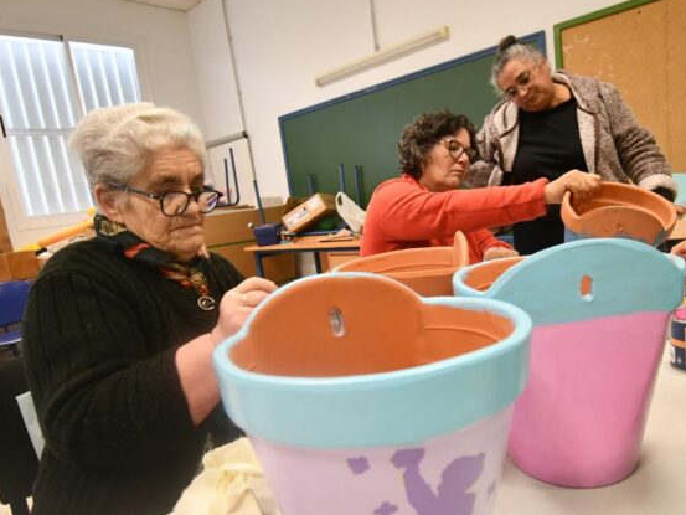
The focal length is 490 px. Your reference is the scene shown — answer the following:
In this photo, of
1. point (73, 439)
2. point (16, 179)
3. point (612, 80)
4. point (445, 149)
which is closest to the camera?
point (73, 439)

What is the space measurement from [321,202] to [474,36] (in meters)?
1.61

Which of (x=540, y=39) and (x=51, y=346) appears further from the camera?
(x=540, y=39)

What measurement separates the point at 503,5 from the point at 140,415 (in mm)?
3300

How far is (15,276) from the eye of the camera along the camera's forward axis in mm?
3725

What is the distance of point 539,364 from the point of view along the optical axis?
0.42 meters

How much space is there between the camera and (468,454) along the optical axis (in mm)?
270

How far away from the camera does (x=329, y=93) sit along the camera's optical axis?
4.32m

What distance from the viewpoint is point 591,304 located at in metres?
0.41

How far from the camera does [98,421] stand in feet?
2.16

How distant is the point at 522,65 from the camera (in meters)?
1.71

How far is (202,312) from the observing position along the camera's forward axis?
978 millimetres

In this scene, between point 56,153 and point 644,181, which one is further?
point 56,153

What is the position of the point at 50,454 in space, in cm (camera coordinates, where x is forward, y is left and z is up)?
(84, 50, -34)

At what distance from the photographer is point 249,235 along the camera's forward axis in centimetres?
475

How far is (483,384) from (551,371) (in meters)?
0.21

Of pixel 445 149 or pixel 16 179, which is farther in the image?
pixel 16 179

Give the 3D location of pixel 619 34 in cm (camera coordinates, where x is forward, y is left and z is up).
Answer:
(264, -151, 121)

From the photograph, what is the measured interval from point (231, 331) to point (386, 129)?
354 centimetres

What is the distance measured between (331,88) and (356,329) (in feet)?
13.7

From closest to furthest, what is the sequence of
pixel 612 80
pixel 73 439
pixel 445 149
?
pixel 73 439, pixel 445 149, pixel 612 80

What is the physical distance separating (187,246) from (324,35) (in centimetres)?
374

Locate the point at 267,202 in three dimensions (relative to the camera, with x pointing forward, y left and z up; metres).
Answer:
(5.03, 0.76, 0.55)
